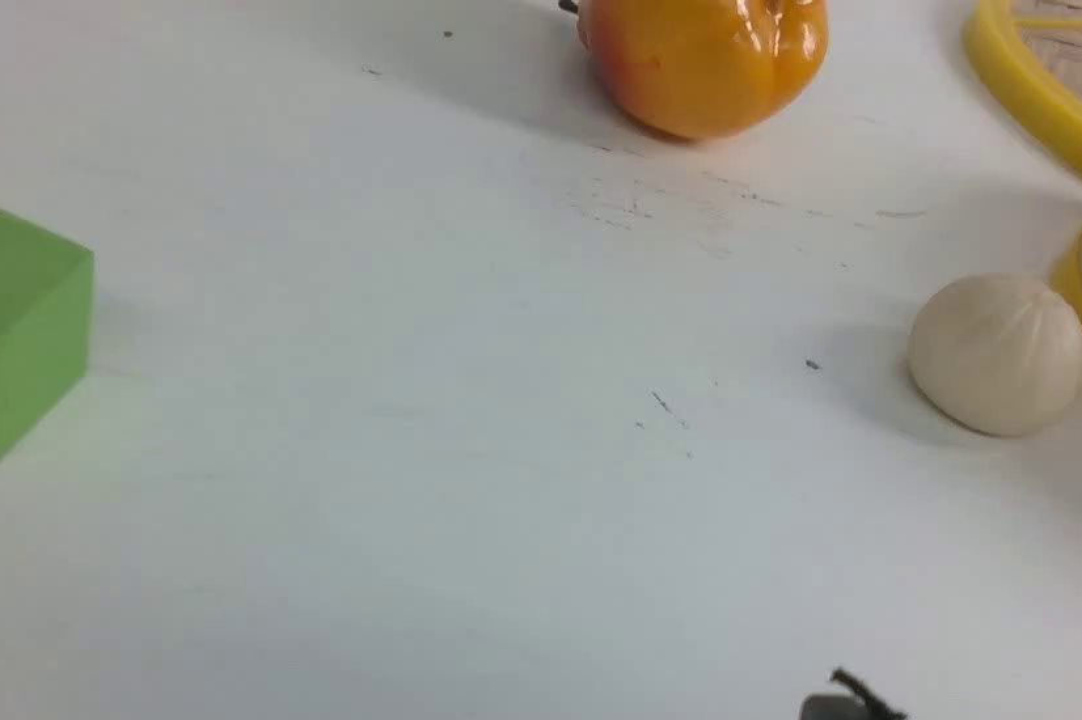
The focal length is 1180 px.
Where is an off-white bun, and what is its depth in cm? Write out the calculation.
Location: (998, 348)
Opposite edges: (939, 292), (1060, 413)
Size in the image = sqrt((1060 - 939)**2 + (413 - 292)**2) = 171 px
Real size ~ 5.2 cm
Depth = focal length * real size / size in the image = 1180 * 5.2 / 171 = 35.9 cm
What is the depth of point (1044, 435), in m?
0.38
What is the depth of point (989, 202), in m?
0.48
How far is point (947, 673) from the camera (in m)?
0.29
